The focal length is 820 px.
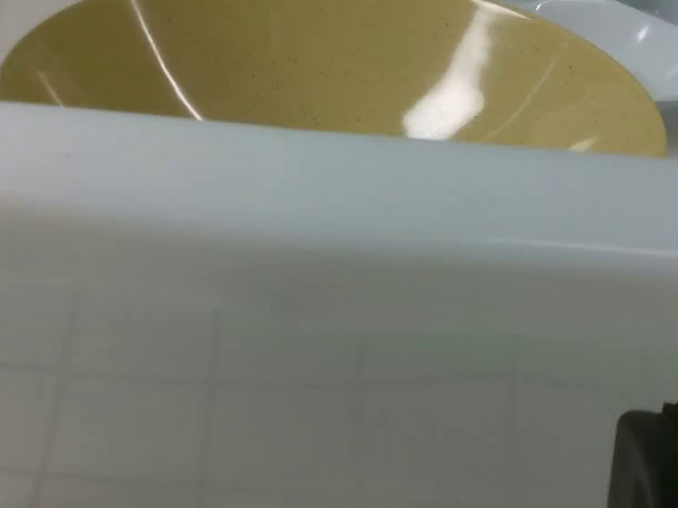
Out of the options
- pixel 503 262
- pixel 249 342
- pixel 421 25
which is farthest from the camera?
pixel 421 25

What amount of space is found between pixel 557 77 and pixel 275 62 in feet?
0.392

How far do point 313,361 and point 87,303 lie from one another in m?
0.047

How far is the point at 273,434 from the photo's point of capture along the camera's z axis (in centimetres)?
19.6

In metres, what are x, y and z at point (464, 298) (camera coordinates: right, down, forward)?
(0.020, 0.007, 0.130)

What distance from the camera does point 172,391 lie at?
18.6 cm

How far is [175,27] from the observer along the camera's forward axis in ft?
1.099

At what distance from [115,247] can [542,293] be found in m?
0.067

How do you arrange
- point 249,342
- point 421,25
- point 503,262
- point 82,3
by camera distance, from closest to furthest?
1. point 503,262
2. point 249,342
3. point 82,3
4. point 421,25

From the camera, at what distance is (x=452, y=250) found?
0.126 m

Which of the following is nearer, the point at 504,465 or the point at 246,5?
the point at 504,465

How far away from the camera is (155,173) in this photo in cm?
13.2

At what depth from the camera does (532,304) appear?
130 millimetres

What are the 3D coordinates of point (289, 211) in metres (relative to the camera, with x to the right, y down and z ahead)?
(-0.008, -0.007, 0.128)

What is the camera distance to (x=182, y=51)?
337mm

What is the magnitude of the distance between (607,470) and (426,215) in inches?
4.03

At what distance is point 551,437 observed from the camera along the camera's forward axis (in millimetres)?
186

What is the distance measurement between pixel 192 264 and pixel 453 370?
0.218 feet

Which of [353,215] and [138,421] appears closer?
[353,215]

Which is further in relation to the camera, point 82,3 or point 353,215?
point 82,3

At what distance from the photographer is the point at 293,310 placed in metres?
0.132

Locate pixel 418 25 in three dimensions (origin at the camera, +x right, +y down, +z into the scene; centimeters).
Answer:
(3.5, -10.2, 36.5)
